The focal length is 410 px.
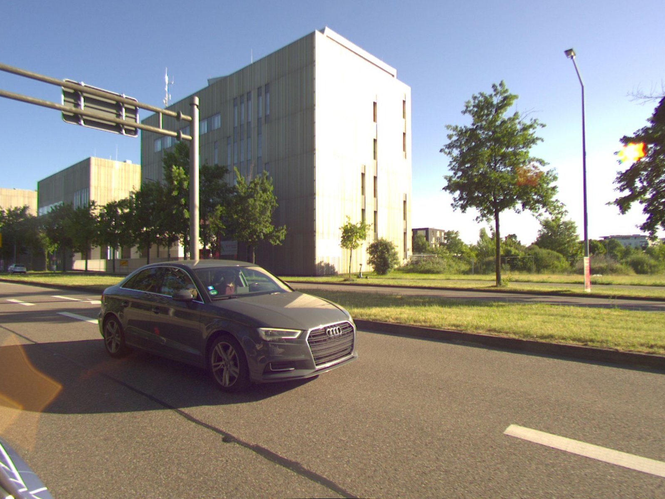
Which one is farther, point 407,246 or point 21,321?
point 407,246

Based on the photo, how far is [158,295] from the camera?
5.59 m

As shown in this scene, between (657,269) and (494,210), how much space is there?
3938 centimetres

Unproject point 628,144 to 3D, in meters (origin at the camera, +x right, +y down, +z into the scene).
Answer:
(13.17, -4.52, 18.41)

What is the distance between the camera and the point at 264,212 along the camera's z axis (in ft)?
111

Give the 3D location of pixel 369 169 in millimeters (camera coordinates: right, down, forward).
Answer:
(4159, -8817, 46941)

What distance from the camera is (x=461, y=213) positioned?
968 inches

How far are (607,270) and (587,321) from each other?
1677 inches

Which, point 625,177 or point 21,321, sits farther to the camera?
point 625,177

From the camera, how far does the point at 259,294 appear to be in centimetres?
630

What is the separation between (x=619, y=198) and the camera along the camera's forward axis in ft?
63.4

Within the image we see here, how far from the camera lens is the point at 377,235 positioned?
47672mm

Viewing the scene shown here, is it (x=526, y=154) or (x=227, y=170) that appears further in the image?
(x=227, y=170)

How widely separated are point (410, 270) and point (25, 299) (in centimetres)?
3581

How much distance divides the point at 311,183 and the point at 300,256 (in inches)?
278

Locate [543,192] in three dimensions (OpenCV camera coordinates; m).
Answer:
(10.01, -2.64, 19.69)

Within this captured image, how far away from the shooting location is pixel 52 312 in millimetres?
11702

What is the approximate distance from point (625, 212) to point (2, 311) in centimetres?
2437

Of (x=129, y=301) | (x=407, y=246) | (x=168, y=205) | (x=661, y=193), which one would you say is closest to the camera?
(x=129, y=301)

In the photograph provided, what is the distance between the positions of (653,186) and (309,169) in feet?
92.4

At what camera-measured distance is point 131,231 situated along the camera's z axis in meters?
50.3

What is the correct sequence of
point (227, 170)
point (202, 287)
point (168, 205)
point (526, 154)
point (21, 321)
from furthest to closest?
point (227, 170)
point (168, 205)
point (526, 154)
point (21, 321)
point (202, 287)

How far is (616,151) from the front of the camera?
18.5 metres
